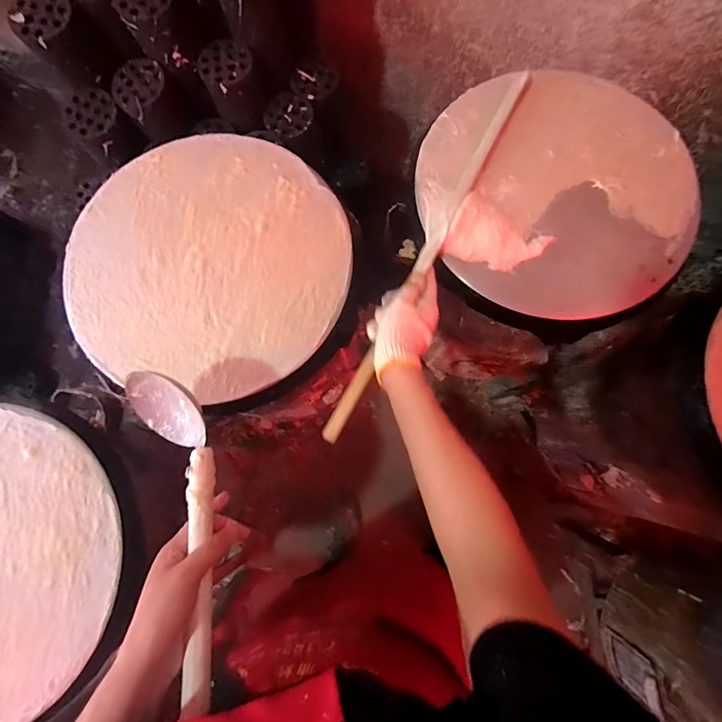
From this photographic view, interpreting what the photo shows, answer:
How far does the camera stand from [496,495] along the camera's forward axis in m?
0.35

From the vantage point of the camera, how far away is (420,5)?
35.66 inches

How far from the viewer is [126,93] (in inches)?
28.23

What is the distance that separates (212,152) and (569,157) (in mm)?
499

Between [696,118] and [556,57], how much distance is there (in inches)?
15.15

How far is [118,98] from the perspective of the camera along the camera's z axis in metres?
0.71

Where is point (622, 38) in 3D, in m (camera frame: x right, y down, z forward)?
(0.544, -0.669, 0.839)

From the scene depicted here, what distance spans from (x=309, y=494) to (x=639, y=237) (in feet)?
3.57

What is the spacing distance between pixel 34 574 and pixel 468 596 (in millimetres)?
494

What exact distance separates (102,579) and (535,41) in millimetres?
1277

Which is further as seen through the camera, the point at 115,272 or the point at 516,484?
the point at 516,484

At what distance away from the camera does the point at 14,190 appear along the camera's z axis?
1.42 metres

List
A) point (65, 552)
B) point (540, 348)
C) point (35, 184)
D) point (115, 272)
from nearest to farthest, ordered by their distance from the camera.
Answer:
point (65, 552)
point (115, 272)
point (540, 348)
point (35, 184)

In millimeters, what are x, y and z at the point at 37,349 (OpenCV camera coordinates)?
(-975, -36, 1218)

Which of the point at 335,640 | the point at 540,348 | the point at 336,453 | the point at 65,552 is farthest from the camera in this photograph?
the point at 336,453

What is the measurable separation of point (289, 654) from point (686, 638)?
2.468 feet

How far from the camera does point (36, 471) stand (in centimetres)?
49.6

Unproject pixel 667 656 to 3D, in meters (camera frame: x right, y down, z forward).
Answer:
(0.552, 0.533, 0.729)

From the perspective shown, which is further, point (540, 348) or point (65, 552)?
point (540, 348)

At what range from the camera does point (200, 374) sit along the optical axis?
50.4 cm

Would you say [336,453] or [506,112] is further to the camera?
[336,453]

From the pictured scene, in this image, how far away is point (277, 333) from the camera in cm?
51.0

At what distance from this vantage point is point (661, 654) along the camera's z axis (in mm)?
742
